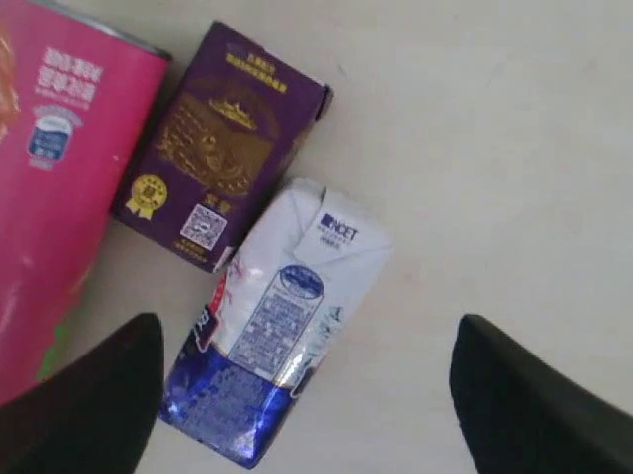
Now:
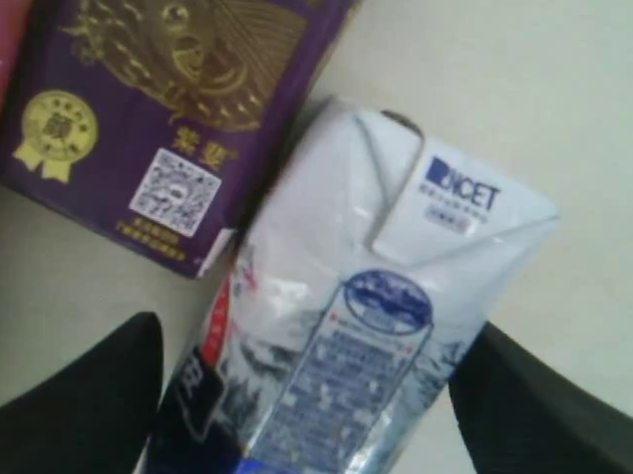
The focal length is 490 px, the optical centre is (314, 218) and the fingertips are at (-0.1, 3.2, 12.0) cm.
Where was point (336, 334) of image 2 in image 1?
[275, 295]
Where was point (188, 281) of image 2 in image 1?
[208, 274]
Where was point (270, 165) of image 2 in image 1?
[256, 214]
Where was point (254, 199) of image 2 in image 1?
[245, 231]
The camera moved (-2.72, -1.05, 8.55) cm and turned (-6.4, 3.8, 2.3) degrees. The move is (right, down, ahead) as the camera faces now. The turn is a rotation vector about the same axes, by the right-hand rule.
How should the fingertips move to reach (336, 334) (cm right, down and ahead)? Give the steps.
Match in image 1: (275, 295)
Lens distortion: small
With the camera's turn undone = (275, 295) rotated by (6.4, -3.8, -2.3) degrees = (245, 242)
Parallax in y = 242 - 334 = -92 px
Pixels from centre = 242 - 218 = 24 px
Depth = (focal length * move down - pixels from centre * move ahead) / parallax = (490 * (-1.05) - 24 * 8.55) / (-92) = (-514.5 - 205.2) / (-92) = -719.7 / (-92) = 7.8 cm
Right of the camera = (x - centre x) * depth / focal length = (336 - 314) * 7.8 / 490 = 0.4 cm
Down from the camera = (y - centre y) * depth / focal length = (334 - 218) * 7.8 / 490 = 1.8 cm
From the fingertips = (right, down, depth) - fingertips = (0.4, 1.8, 7.8) - (-0.1, 3.2, 12.0) = (0.5, -1.4, -4.2) cm
Between the fingers? no
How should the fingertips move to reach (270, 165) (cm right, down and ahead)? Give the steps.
Match in image 1: (256, 214)
Lens distortion: small
With the camera's turn undone = (256, 214) rotated by (6.4, -3.8, -2.3) degrees = (221, 162)
Parallax in x = 221 - 270 = -49 px
Pixels from centre = 221 - 314 = -93 px
Depth = (focal length * move right - pixels from centre * move ahead) / parallax = (490 * (-2.72) - (-93) * 8.55) / (-49) = (-1332.8 - (-795.15)) / (-49) = -537.65 / (-49) = 11.0 cm
Right of the camera = (x - centre x) * depth / focal length = (270 - 314) * 11.0 / 490 = -1.0 cm
Down from the camera = (y - centre y) * depth / focal length = (165 - 218) * 11.0 / 490 = -1.2 cm
From the fingertips = (right, down, depth) - fingertips = (-1.0, -1.2, 11.0) - (-0.1, 3.2, 12.0) = (-0.9, -4.4, -1.0) cm
Between the fingers? no
